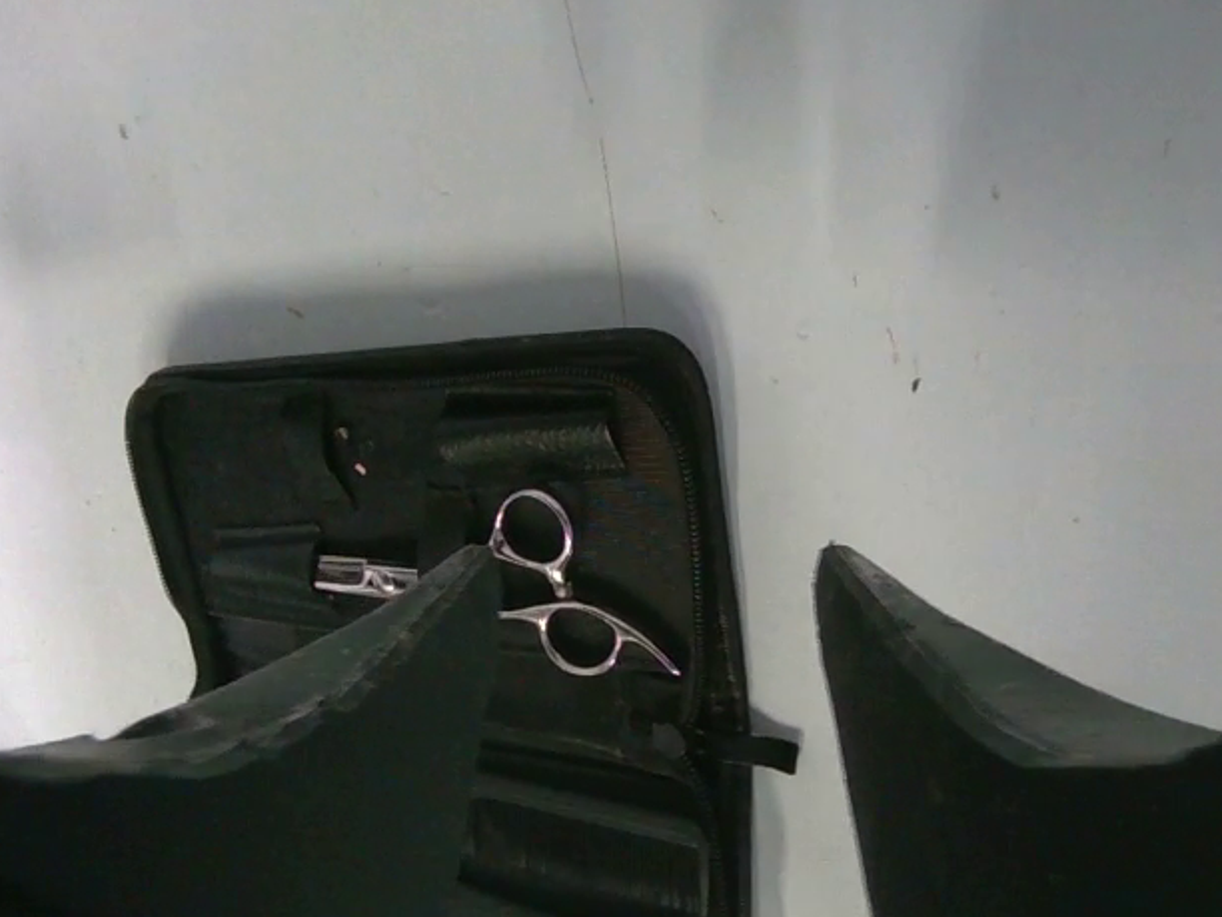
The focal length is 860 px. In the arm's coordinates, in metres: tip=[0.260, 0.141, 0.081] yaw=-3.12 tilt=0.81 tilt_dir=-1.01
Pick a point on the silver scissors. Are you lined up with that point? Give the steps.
Silver scissors: at (356, 578)
Going straight down, the gripper lands at: (794, 478)
Error right in the image ≈ -0.137 m
Error up in the image ≈ -0.044 m
Image right, in the arm's axes = (cos(yaw), sin(yaw)) = (cos(-3.12), sin(-3.12)) = (-1.000, -0.022)
Image up, in the arm's axes = (-sin(yaw), cos(yaw)) = (0.022, -1.000)
Move = error right × image right + error up × image up = -0.137 × (-1.000, -0.022) + (-0.044) × (0.022, -1.000) = (0.136, 0.047) m
New position = tip + move = (0.260, 0.141) + (0.136, 0.047) = (0.396, 0.188) m
Distance to move = √(0.136² + 0.047²) = 0.144 m
Lined up (within 0.02 m)? 0.144 ≥ 0.02, so no
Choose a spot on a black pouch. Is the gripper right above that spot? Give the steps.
Black pouch: at (350, 454)
Going straight down, the gripper lands at: (794, 478)
Error right in the image ≈ -0.137 m
Error up in the image ≈ -0.005 m, after correcting for the viewing angle (in raw pixels, the point is above the landing spot)
Image right, in the arm's axes = (cos(yaw), sin(yaw)) = (cos(-3.12), sin(-3.12)) = (-1.000, -0.022)
Image up, in the arm's axes = (-sin(yaw), cos(yaw)) = (0.022, -1.000)
Move = error right × image right + error up × image up = -0.137 × (-1.000, -0.022) + (-0.005) × (0.022, -1.000) = (0.137, 0.008) m
New position = tip + move = (0.260, 0.141) + (0.137, 0.008) = (0.397, 0.149) m
Distance to move = √(0.137² + 0.008²) = 0.137 m
Lined up (within 0.02 m)? 0.137 ≥ 0.02, so no
